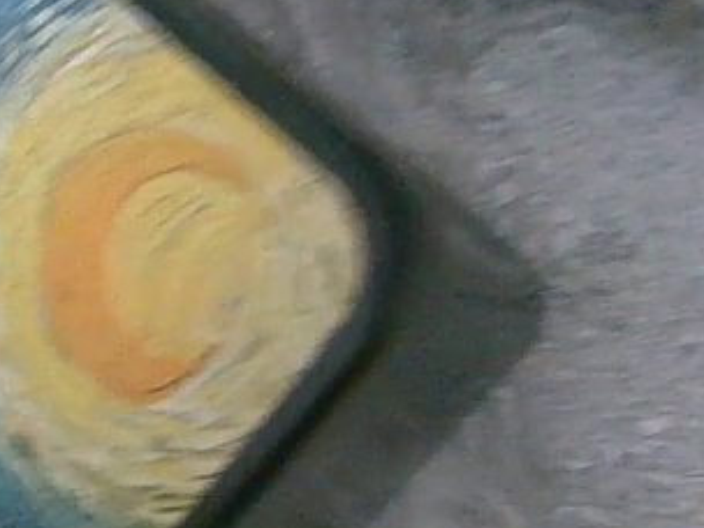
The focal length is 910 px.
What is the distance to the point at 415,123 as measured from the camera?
0.549 ft

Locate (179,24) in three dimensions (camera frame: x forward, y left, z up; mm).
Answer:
(88, 17, 23)

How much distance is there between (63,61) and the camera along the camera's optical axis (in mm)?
91

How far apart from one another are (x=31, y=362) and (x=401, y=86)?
10.0 centimetres

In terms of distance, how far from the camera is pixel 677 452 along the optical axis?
14.6 cm

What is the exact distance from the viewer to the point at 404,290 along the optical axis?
0.078 metres

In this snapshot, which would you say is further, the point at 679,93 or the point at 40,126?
the point at 679,93

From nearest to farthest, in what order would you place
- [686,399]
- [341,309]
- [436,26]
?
1. [341,309]
2. [686,399]
3. [436,26]

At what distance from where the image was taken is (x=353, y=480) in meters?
0.166

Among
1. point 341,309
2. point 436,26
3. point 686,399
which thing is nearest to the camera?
point 341,309

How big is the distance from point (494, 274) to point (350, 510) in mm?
51

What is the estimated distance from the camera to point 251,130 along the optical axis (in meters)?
0.082

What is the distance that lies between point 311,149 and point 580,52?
0.092 m

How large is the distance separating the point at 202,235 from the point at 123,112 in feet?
0.051

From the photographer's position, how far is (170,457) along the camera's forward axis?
82 millimetres

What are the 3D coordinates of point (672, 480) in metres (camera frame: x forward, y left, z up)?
(0.146, -0.051, -0.035)

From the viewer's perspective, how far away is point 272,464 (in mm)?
81

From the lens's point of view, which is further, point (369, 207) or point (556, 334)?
point (556, 334)

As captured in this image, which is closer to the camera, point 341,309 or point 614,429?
point 341,309

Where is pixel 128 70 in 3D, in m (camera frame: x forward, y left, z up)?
(0.088, 0.022, 0.019)

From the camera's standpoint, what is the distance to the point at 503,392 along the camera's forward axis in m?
0.157

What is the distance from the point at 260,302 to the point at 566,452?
0.090m
